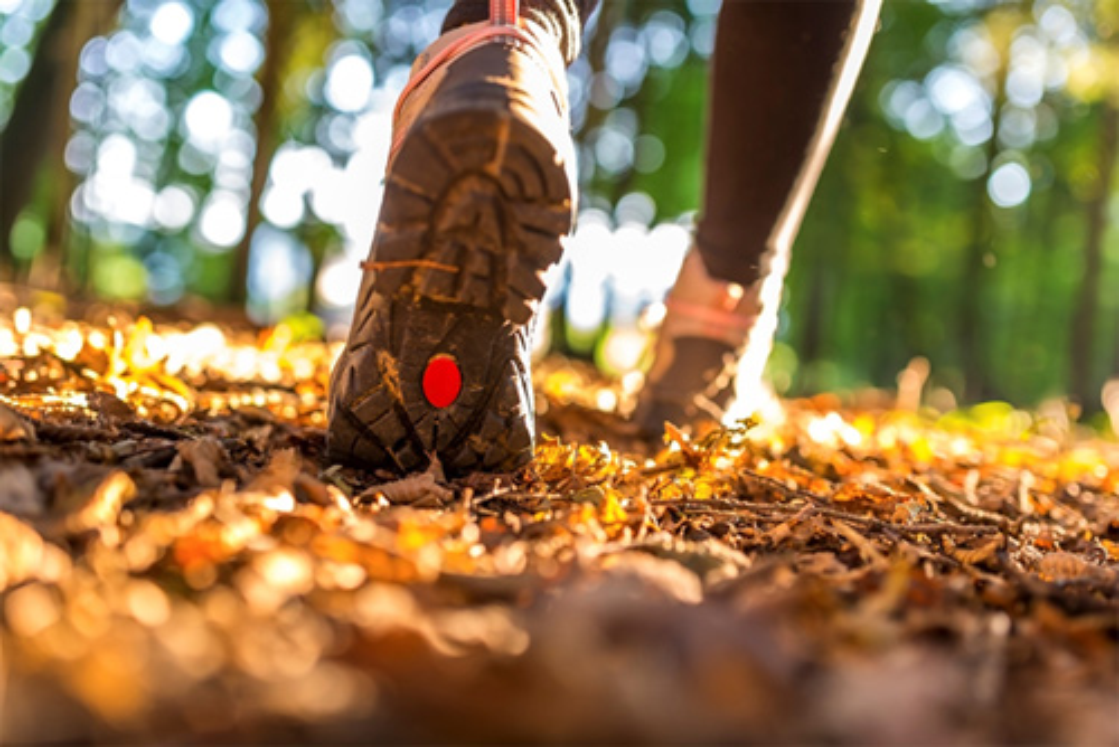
<question>Check which of the surface at (462, 439) and the surface at (426, 640) is farther from the camera.
[1] the surface at (426, 640)
[2] the surface at (462, 439)</question>
<answer>2</answer>
<question>Measure the straight-line distance from the surface at (475, 150) to the hiking boot located at (457, 258).
[1] 0.9 inches
[2] 1.5 inches
[3] 2.3 inches</question>
<answer>3</answer>
<question>Taking 10 inches as the threshold, is the hiking boot located at (457, 258) beyond it from the camera?
[1] No
[2] Yes</question>
<answer>2</answer>
<question>How far from the camera would you say the surface at (475, 150) is?
[1] 18.4 inches
[2] 32.1 inches
[3] 10.6 inches</question>
<answer>2</answer>
<question>Tell me how far into the scene the surface at (491, 432) sits, measured from the camera.
[1] 9.6 inches
[2] 68.5 inches
[3] 35.6 inches
[4] 18.5 inches</question>
<answer>3</answer>
